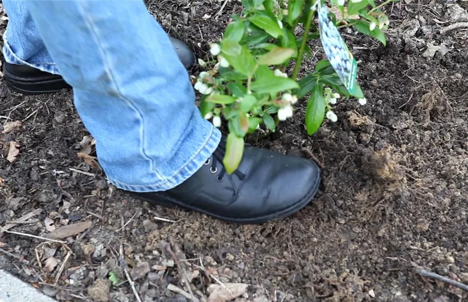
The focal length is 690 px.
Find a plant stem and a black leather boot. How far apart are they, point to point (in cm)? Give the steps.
Plant stem: pixel (303, 42), depth ≈ 93.9 cm
Black leather boot: pixel (244, 187), depth ≈ 100.6 cm
Difference across the image ≈ 21.7 cm
Depth difference = 100.6 - 93.9 = 6.7 cm
Straight-line distance = sqrt(difference across the image^2 + depth difference^2) = sqrt(21.7^2 + 6.7^2) = 22.7 cm
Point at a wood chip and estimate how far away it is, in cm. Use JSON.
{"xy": [69, 230], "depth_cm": 103.0}
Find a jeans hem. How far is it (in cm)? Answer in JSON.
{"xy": [181, 171], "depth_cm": 95.7}
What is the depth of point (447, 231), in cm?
99.3
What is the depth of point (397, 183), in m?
1.01
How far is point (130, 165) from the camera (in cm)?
93.6
